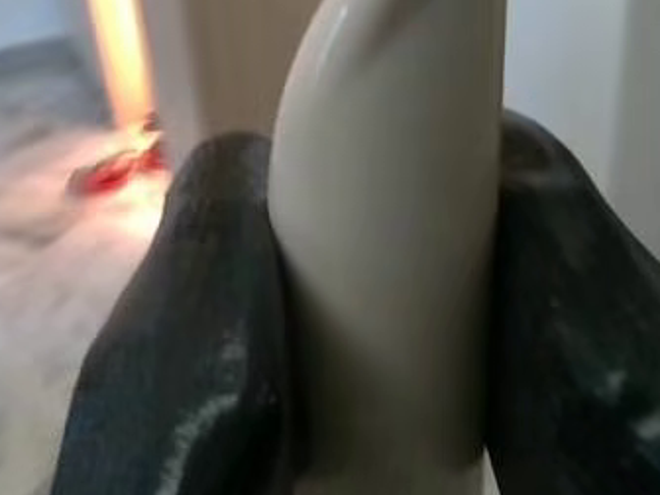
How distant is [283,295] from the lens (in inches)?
2.80

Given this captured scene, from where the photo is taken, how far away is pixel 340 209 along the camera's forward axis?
0.065 m

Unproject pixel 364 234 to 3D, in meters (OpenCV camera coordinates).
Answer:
(0.003, -0.001, 0.066)

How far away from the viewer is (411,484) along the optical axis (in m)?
0.080

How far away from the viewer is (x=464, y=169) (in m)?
0.063

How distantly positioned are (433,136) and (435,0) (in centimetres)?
1.0

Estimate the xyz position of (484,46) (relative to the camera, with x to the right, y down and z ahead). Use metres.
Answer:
(0.012, -0.016, 0.062)

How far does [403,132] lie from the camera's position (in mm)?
61

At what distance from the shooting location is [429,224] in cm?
6.4

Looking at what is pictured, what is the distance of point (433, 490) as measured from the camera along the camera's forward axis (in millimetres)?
82

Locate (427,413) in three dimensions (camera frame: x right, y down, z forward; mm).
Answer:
(9, 15, 75)

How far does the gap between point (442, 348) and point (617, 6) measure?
1.011m

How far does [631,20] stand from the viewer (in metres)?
0.961

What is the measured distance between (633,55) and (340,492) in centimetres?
100.6

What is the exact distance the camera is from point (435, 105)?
6.1 centimetres
